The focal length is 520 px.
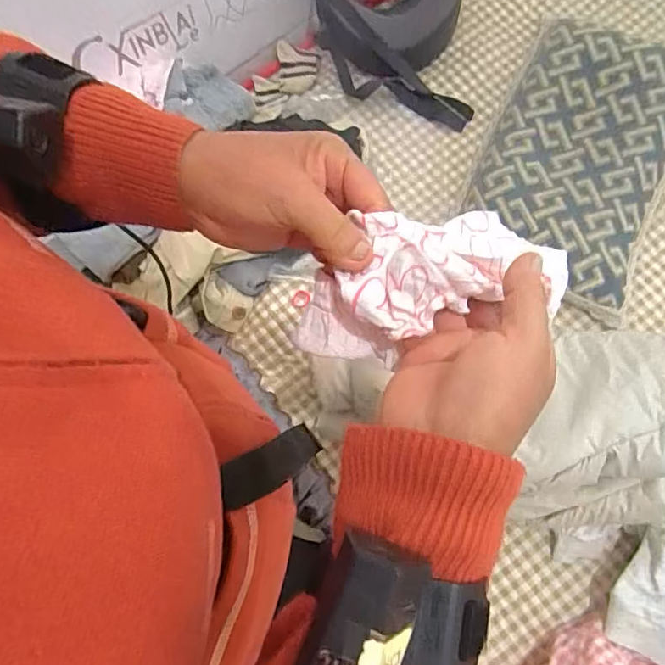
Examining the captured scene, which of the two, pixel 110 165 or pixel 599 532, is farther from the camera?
pixel 599 532

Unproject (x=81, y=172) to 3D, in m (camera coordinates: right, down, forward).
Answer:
(-0.123, -0.079, 0.288)

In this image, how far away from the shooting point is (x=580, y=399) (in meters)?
0.555

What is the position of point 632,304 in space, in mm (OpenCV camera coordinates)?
(451, -42, 724)

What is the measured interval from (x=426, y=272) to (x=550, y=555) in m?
0.546

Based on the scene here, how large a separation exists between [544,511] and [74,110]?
0.579m

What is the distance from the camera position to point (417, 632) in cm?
19.1

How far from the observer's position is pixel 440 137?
873 mm

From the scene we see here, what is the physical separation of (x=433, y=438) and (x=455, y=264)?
9.9 centimetres

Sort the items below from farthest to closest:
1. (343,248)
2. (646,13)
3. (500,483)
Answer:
(646,13), (343,248), (500,483)

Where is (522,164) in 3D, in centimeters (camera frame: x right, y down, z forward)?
(28.9, -25.1, 76.5)

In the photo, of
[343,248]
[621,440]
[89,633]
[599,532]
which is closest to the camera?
[89,633]

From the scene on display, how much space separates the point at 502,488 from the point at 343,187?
0.181 m

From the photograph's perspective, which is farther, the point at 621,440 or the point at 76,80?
the point at 621,440

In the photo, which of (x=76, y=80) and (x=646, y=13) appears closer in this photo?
(x=76, y=80)

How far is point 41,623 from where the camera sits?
0.493ft

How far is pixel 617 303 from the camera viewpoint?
2.282 ft

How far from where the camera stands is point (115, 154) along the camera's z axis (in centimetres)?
28.8

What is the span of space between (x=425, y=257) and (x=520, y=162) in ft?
1.981

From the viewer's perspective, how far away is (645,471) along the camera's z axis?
1.689 ft

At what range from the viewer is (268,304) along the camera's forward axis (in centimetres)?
80.1

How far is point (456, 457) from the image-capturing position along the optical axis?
200mm

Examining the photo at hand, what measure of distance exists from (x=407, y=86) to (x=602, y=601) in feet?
2.718
